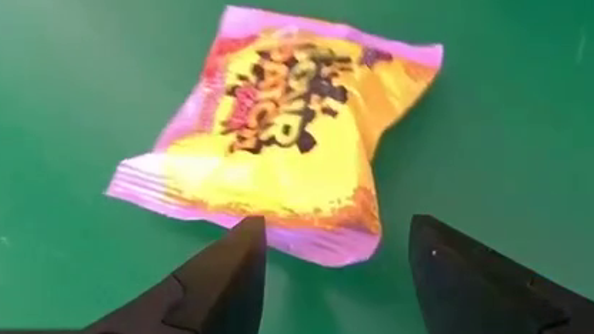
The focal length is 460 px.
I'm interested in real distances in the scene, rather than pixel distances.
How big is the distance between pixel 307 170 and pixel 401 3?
0.265 feet

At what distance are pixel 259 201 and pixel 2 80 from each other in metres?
0.133

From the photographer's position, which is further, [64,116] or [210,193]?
[64,116]

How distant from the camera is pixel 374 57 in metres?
0.124

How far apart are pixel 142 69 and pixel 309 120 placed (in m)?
0.082

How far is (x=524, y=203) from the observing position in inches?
4.79

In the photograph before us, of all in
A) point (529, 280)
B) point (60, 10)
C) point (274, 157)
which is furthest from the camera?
point (60, 10)

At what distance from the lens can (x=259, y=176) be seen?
0.366 ft

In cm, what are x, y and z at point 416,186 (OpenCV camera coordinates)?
(3.3, 0.5, 12.9)

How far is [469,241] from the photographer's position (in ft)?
0.295

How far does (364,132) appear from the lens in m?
0.113

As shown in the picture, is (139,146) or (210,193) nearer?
(210,193)

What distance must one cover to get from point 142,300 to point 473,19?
0.132 m

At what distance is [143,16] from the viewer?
177mm

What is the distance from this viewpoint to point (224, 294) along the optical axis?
6.8cm

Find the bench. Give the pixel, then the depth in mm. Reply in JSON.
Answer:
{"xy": [13, 67], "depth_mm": 180}

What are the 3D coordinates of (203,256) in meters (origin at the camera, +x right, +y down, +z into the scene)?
(-0.016, 0.016, 0.082)

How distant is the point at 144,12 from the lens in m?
0.178
